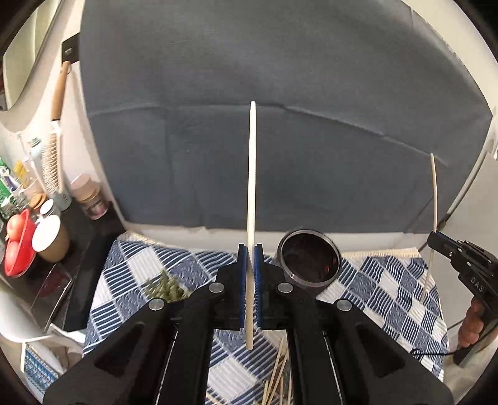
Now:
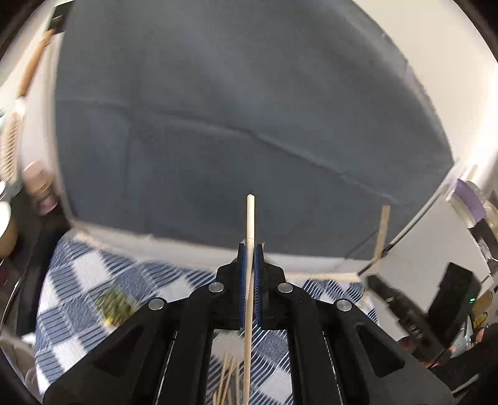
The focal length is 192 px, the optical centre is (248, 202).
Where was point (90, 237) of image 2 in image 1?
[144, 236]
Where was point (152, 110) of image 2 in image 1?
[181, 104]
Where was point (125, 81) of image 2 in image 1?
[150, 85]
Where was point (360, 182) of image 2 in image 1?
[405, 143]
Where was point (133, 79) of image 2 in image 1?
[156, 81]
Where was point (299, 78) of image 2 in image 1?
[312, 44]
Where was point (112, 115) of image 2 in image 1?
[145, 117]
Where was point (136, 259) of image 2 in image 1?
[190, 251]
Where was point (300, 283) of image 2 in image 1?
[360, 262]
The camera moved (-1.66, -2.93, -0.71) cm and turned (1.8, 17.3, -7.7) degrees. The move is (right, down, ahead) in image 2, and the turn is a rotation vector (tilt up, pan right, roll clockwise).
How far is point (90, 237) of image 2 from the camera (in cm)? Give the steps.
In image 1: (144, 236)
Lens distortion: too large to triangulate
Depth by eye: about 35.9 cm
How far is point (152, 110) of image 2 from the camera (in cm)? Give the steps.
In image 1: (181, 104)
Lens distortion: too large to triangulate
Depth by eye: about 23.3 cm
